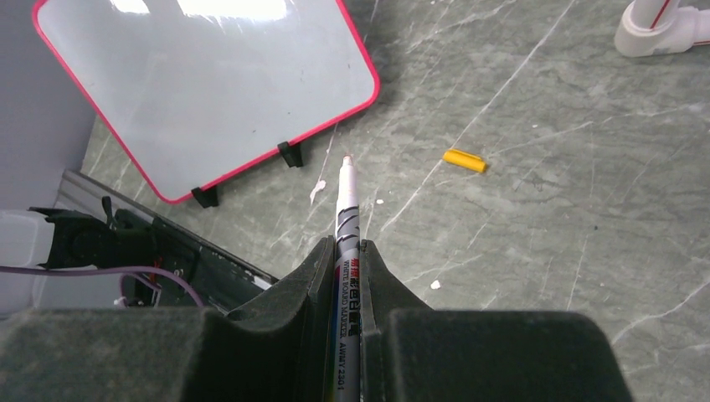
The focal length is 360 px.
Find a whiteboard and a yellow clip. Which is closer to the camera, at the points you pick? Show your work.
Whiteboard: pixel (215, 79), depth ≈ 41.3 cm
Yellow clip: pixel (469, 161), depth ≈ 35.7 cm
Comparison: 35.7 < 41.3
Closer: yellow clip
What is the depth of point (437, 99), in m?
0.387
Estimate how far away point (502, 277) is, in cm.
34.4
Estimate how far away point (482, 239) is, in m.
0.354
